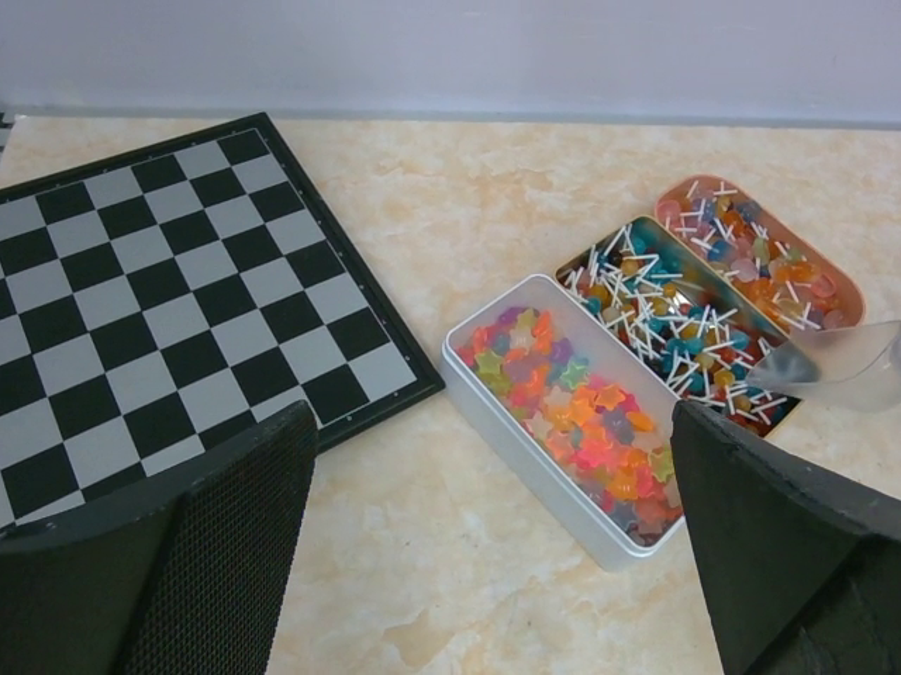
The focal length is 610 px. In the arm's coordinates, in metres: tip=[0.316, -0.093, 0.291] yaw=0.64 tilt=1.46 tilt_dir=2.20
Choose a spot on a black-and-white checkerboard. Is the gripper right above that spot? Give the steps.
Black-and-white checkerboard: at (138, 298)
Spot straight below the gripper: (437, 611)
Gap right in the picture ≈ -0.227 m
Gap up in the picture ≈ 0.195 m
Picture right, in the arm's axes = (cos(yaw), sin(yaw)) = (cos(0.64), sin(0.64)) = (0.802, 0.597)
Picture up, in the arm's axes = (-sin(yaw), cos(yaw)) = (-0.597, 0.802)
Move = gap right * picture right + gap up * picture up = -0.227 * (0.802, 0.597) + 0.195 * (-0.597, 0.802) = (-0.298, 0.021) m
Goal = tip + move = (0.316, -0.093) + (-0.298, 0.021) = (0.018, -0.072) m
Distance to move = sqrt((-0.298)^2 + 0.021^2) = 0.299 m
Lined up (within 0.02 m)? 0.299 >= 0.02, so no
